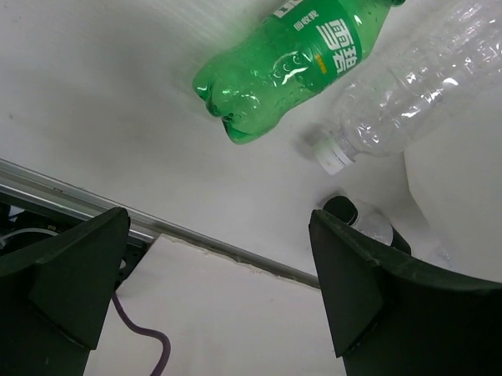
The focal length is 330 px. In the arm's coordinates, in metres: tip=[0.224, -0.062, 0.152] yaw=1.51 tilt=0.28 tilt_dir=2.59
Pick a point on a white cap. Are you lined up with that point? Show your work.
White cap: at (330, 155)
Where the gripper would land: (199, 94)
Gap right in the picture ≈ 0.099 m
Gap up in the picture ≈ -0.038 m
Picture right, in the arm's axes = (cos(yaw), sin(yaw)) = (cos(1.51), sin(1.51)) = (0.061, 0.998)
Picture up, in the arm's axes = (-sin(yaw), cos(yaw)) = (-0.998, 0.061)
Move = gap right · picture right + gap up · picture up = 0.099 · (0.061, 0.998) + (-0.038) · (-0.998, 0.061) = (0.044, 0.096) m
Goal = tip + move = (0.224, -0.062) + (0.044, 0.096) = (0.268, 0.034) m
Distance to move = √(0.044² + 0.096²) = 0.106 m
Lined up (within 0.02 m)? 0.106 ≥ 0.02, so no
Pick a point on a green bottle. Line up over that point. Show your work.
Green bottle: at (324, 30)
Where the gripper would land: (199, 94)
Gap right in the picture ≈ 0.072 m
Gap up in the picture ≈ 0.058 m
Picture right, in the arm's axes = (cos(yaw), sin(yaw)) = (cos(1.51), sin(1.51)) = (0.061, 0.998)
Picture up, in the arm's axes = (-sin(yaw), cos(yaw)) = (-0.998, 0.061)
Move = gap right · picture right + gap up · picture up = 0.072 · (0.061, 0.998) + 0.058 · (-0.998, 0.061) = (-0.053, 0.075) m
Goal = tip + move = (0.224, -0.062) + (-0.053, 0.075) = (0.171, 0.013) m
Distance to move = √((-0.053)² + 0.075²) = 0.092 m
Lined up already (within 0.02 m)? 0.092 ≥ 0.02, so no
